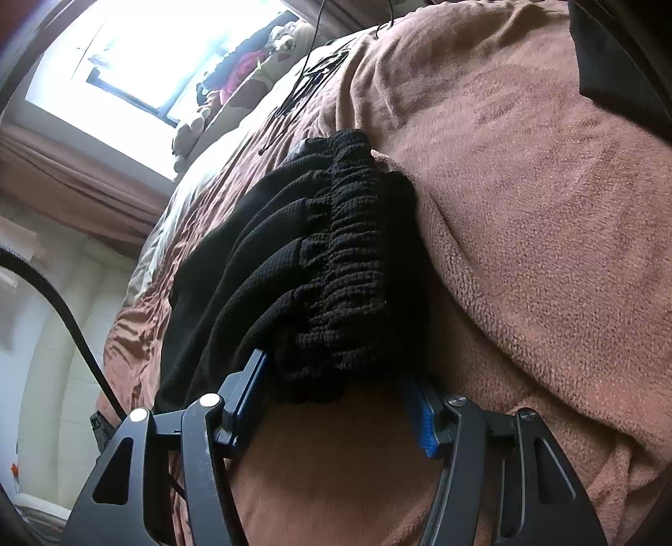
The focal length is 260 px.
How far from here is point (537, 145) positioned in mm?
96

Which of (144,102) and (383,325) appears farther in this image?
(144,102)

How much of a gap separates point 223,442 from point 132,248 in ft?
5.80

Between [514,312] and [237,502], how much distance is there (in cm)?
23.8

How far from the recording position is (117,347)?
73.1 cm

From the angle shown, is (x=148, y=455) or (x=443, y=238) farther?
(x=443, y=238)

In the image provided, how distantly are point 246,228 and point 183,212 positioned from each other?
29.34 inches

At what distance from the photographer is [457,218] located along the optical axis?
0.13 metres

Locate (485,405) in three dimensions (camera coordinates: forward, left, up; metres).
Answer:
(0.084, -0.059, -0.046)

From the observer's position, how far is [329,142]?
0.15 metres

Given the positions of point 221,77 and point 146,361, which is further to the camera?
point 221,77

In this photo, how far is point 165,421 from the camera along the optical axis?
68 millimetres

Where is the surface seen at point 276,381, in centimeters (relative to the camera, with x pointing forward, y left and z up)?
(10.5, 2.4, -3.9)

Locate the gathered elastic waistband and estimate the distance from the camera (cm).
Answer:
(349, 261), 10.6 cm

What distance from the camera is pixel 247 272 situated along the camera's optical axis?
5.53 inches

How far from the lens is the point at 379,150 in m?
0.19

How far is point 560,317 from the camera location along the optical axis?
0.07 m

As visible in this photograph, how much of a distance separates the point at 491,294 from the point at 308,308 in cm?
7.7
